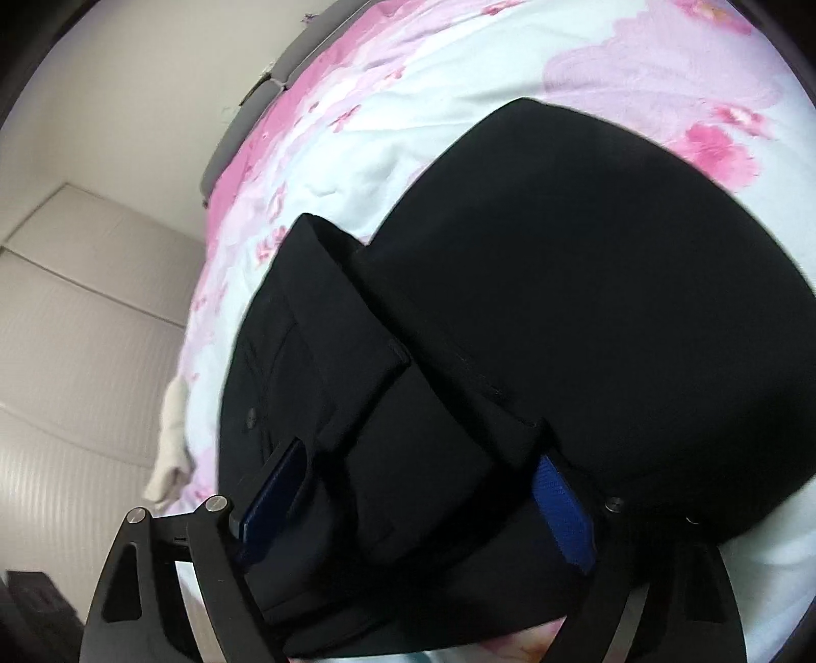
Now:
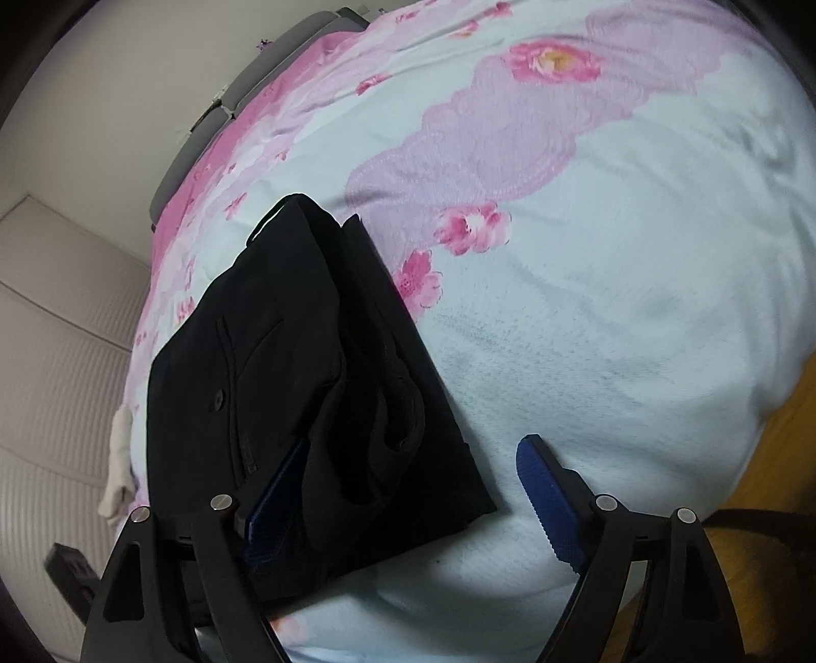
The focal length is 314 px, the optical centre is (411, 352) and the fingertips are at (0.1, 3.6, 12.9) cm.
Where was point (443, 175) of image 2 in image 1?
[672, 75]
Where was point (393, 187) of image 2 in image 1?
[611, 79]
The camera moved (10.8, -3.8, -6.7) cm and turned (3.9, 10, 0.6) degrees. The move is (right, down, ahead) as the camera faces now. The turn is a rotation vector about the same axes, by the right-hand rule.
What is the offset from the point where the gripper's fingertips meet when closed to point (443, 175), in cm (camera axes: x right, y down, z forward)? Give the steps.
Match in image 1: (672, 75)
Lens distortion: too large to triangulate
Depth by eye: about 15.7 cm
Right of the camera: about 1.9 cm
Down from the camera: about -10.0 cm
From the fingertips = (right, down, depth) - fingertips = (1.9, -10.0, 15.7) - (0.1, 3.6, 12.9) = (1.8, -13.6, 2.8) cm
Is that point where the fingertips would close? no
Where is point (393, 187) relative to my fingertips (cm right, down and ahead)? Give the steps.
Match in image 1: (611, 79)
Lens distortion: too large to triangulate
Depth by eye: about 17.9 cm
Right of the camera: about -1.1 cm
Down from the camera: about -10.4 cm
From the fingertips = (right, down, depth) - fingertips = (-1.1, -10.4, 17.9) - (0.1, 3.6, 12.9) = (-1.2, -14.0, 5.0) cm
Is that point where the fingertips would close? no
